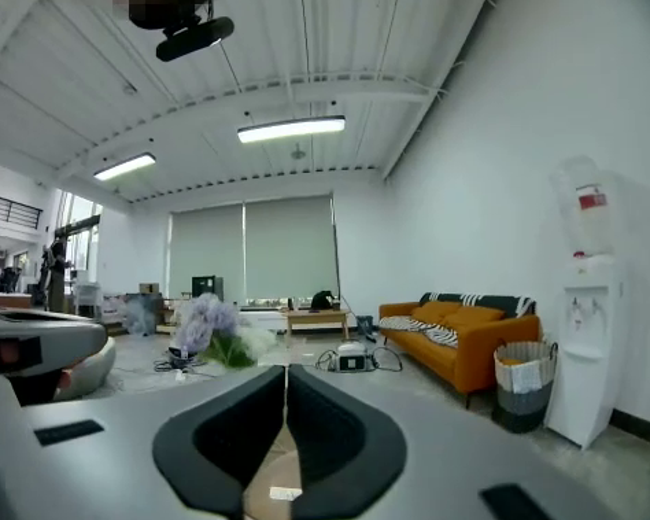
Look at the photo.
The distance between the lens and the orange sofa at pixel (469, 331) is 104 cm.
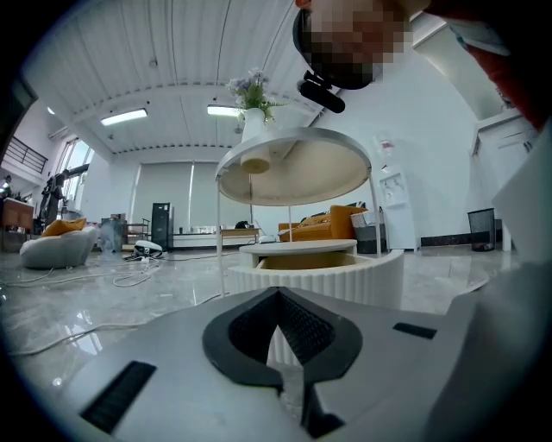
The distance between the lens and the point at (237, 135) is 290 cm.
